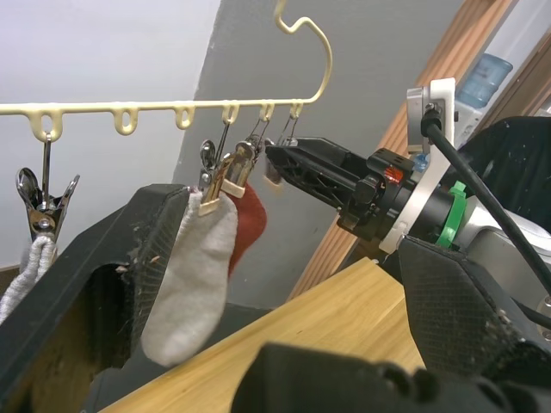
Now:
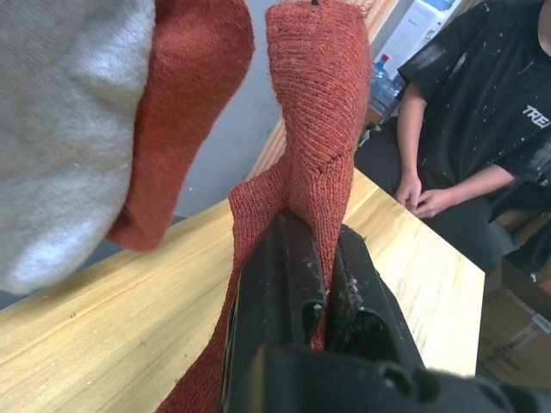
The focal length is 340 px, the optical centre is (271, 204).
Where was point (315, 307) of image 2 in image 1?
on the gripper
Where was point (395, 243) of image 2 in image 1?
hidden
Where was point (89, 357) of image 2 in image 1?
out of view
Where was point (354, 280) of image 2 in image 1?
on the gripper
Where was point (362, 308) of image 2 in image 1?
on the gripper
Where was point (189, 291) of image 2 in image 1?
hidden
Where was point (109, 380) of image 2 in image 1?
out of view
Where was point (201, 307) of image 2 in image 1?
hidden
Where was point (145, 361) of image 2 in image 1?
out of view
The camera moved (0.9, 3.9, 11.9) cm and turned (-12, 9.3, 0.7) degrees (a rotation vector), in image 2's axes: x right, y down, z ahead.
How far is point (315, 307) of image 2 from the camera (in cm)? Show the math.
Match in image 1: it moves with the camera, so can't triangulate
Estimated depth ≈ 6.0 cm
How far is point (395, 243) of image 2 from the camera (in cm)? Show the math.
Match in image 1: hidden, so can't triangulate
Estimated depth ≈ 46.4 cm
